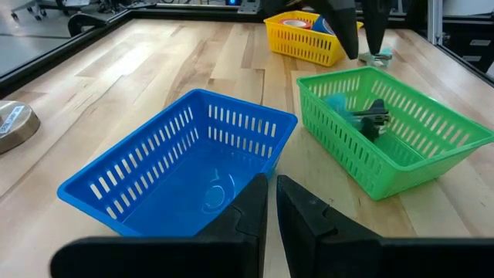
Which side edge, right or left, would the dark staple remover leave the frame through if it took the shortest horizontal path out?
right

In the camera view, is neither 'the gripper is right of the dark staple remover' nor 'the dark staple remover is left of the gripper' false?
no

